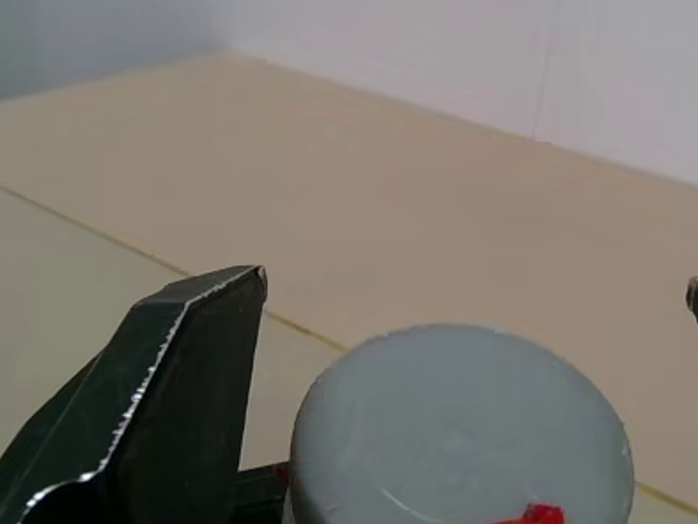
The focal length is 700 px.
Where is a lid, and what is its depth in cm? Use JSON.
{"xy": [456, 446], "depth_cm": 7.9}
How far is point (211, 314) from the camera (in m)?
0.08
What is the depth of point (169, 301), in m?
0.08
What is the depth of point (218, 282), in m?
0.09
